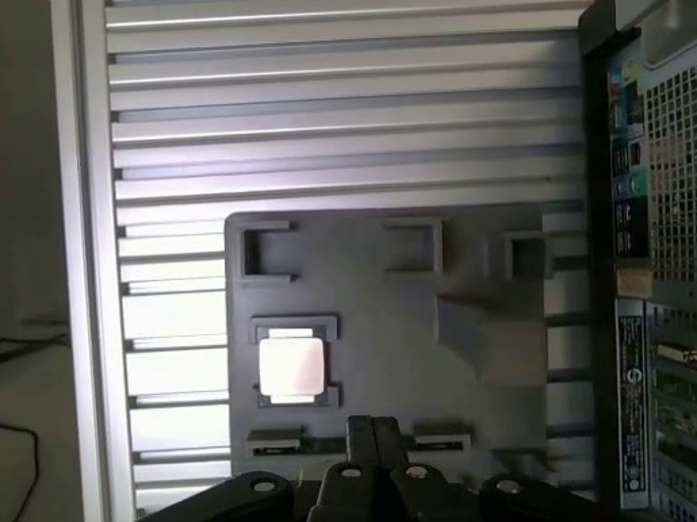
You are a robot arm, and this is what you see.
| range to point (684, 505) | 32 cm |
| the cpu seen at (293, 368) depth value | 34 cm |
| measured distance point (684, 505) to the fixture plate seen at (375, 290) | 22 cm |
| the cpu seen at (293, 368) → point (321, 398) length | 3 cm |
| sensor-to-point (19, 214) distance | 113 cm |
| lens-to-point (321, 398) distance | 34 cm |
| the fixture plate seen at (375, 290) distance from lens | 35 cm |
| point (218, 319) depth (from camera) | 36 cm |
